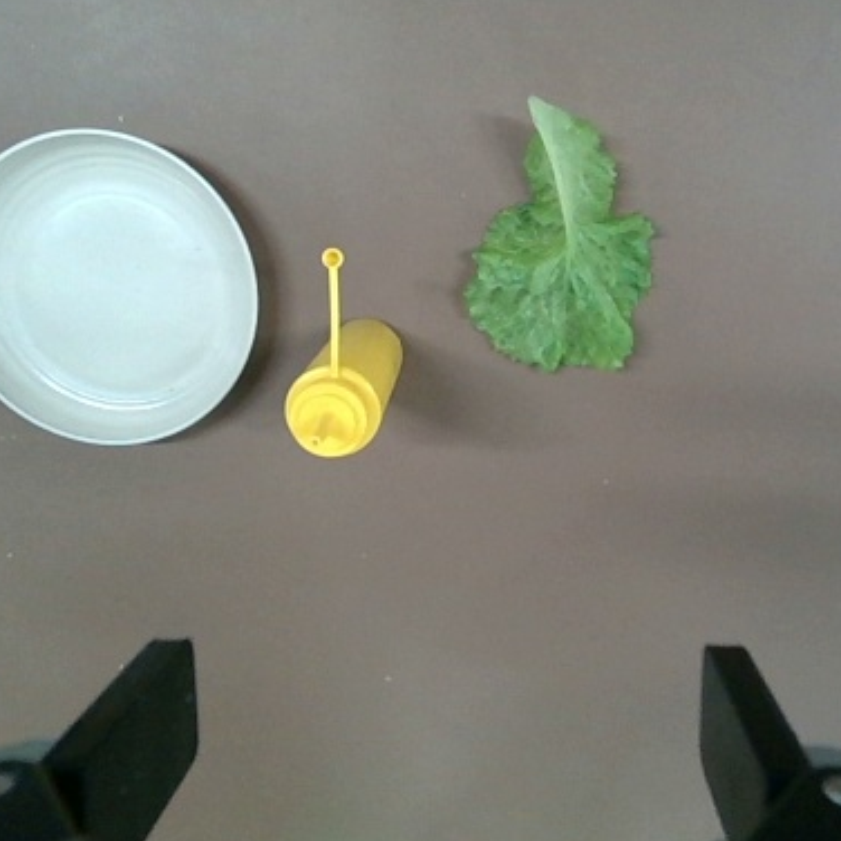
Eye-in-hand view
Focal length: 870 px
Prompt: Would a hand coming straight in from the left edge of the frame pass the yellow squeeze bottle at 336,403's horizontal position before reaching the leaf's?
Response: yes

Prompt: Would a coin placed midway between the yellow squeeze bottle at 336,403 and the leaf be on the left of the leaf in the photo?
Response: yes

